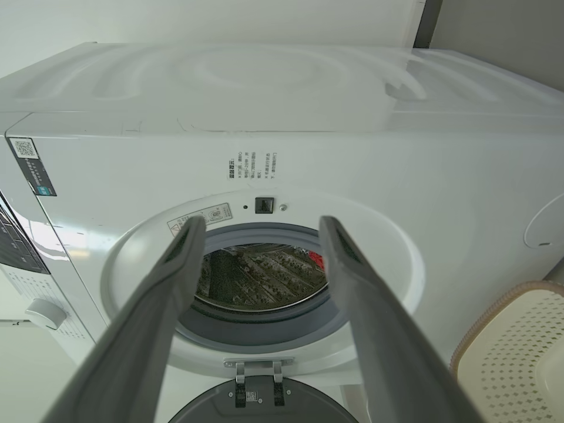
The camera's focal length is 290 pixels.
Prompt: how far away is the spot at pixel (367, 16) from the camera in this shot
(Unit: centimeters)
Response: 72.6cm, roughly.

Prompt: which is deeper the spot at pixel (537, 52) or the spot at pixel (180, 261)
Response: It's the spot at pixel (537, 52).

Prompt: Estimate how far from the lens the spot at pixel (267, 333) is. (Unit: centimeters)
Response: It's about 58.4cm away.

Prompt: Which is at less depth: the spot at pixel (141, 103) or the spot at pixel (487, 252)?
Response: The spot at pixel (141, 103) is closer to the camera.

